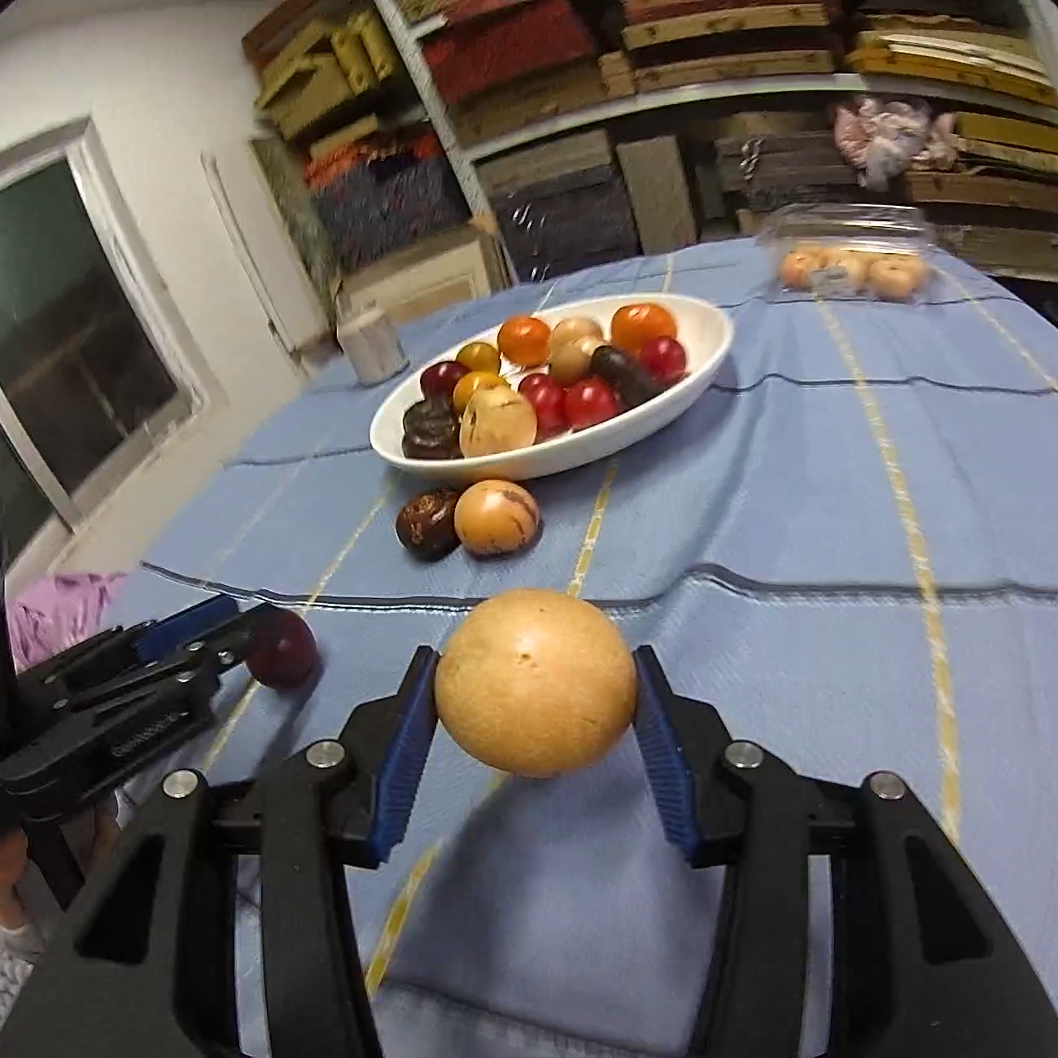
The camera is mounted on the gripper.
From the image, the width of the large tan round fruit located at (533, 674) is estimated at 4.4 cm.
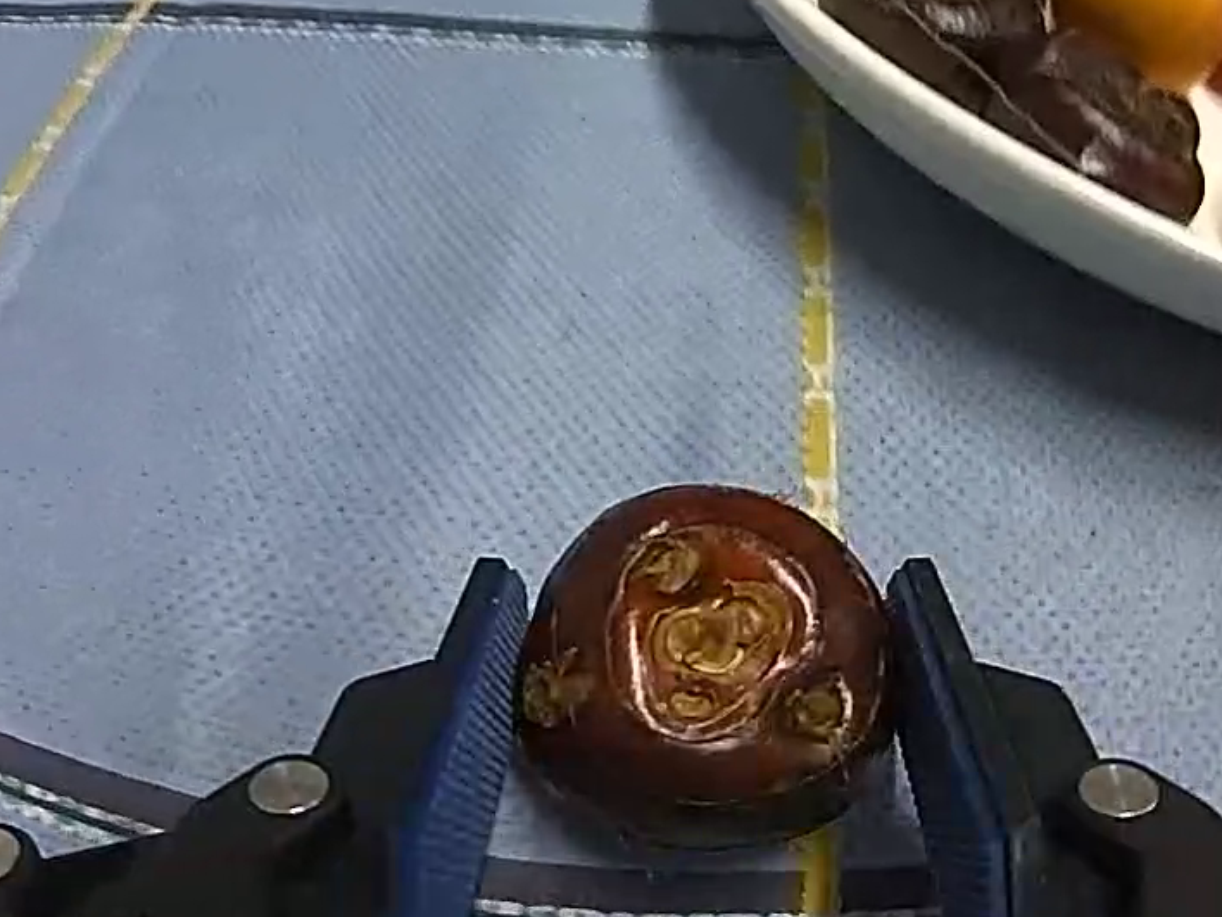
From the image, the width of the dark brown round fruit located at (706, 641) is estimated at 3.9 cm.
